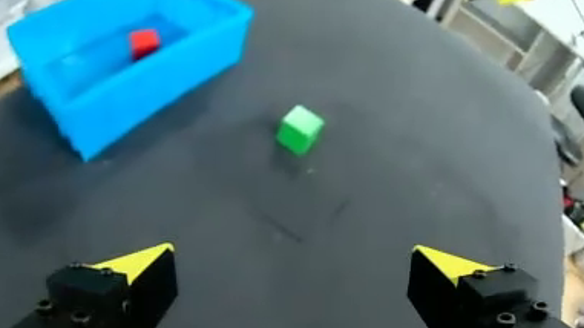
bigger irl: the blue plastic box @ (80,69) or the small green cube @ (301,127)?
The blue plastic box
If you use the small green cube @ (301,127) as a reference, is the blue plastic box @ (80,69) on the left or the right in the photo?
Left
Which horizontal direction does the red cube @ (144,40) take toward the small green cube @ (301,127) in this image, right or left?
Right
